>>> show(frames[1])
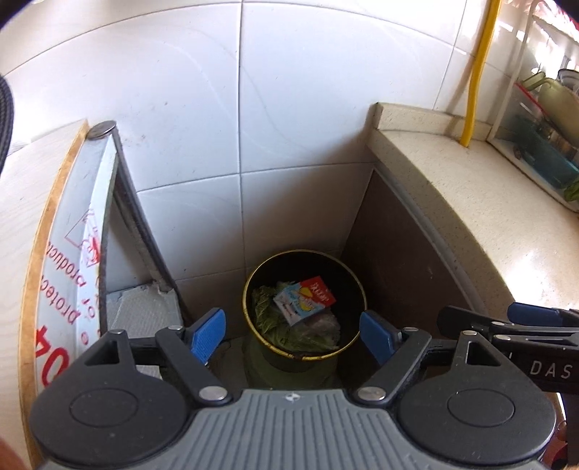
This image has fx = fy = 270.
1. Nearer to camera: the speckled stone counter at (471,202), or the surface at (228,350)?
In this photo, of the speckled stone counter at (471,202) and the surface at (228,350), the one closer to the camera is the speckled stone counter at (471,202).
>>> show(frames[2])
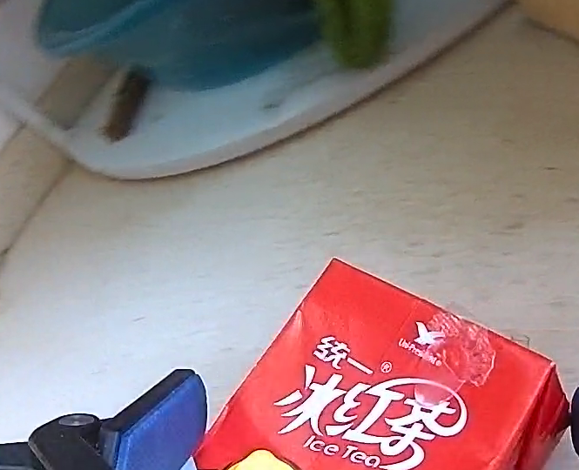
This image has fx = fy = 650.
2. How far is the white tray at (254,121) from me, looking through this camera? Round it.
By my estimate, the white tray at (254,121) is 29 cm from the camera.
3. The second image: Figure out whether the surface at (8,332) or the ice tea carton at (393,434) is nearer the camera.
Between the surface at (8,332) and the ice tea carton at (393,434), the nearer to the camera turns out to be the ice tea carton at (393,434).
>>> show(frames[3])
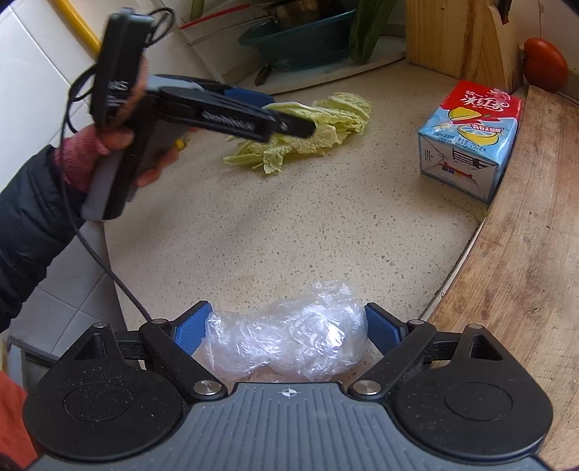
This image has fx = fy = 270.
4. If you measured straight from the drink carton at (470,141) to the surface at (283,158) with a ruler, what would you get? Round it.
A string stretched from the drink carton at (470,141) to the surface at (283,158) would measure 18 cm.
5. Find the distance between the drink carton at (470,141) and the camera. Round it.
Measured from the camera, the drink carton at (470,141) is 14 cm away.
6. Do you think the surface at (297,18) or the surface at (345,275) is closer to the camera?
Of the surface at (297,18) and the surface at (345,275), the camera is closer to the surface at (345,275).
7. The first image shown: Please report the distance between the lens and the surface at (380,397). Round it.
The distance between the lens and the surface at (380,397) is 6 cm.
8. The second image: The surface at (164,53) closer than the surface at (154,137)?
Yes
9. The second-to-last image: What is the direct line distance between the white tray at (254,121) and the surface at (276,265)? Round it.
The distance of the white tray at (254,121) from the surface at (276,265) is about 7 cm.
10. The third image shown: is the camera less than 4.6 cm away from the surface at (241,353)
No
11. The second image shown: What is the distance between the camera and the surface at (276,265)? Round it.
The surface at (276,265) lies at roughly 26 cm from the camera.
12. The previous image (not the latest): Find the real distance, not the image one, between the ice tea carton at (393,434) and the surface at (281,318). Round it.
The direct distance between the ice tea carton at (393,434) and the surface at (281,318) works out to 12 cm.
